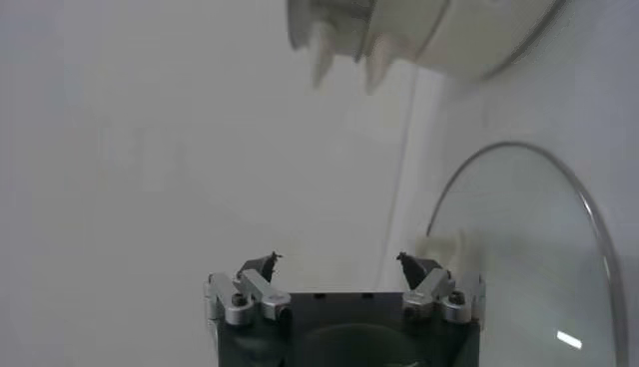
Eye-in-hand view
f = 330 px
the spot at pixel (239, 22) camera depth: 61 centimetres.
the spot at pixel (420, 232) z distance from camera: 46 centimetres.
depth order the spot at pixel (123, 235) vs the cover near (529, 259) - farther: The spot at pixel (123, 235).
